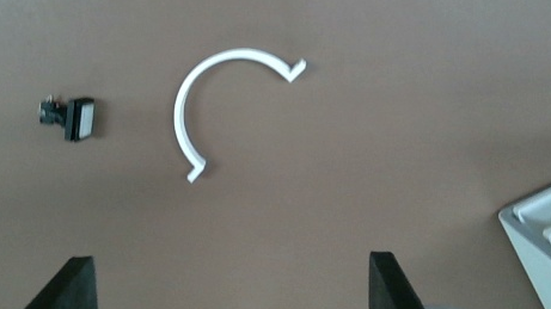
- Is the white curved clip seen at (269, 60) found on the right side of the jaws from the camera's view? Answer in JSON.
- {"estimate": true}
- In the approach direction, what's the distance between the fingertips and the white curved clip seen at (269, 60) in cm? Answer in JSON.
- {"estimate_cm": 38.6}
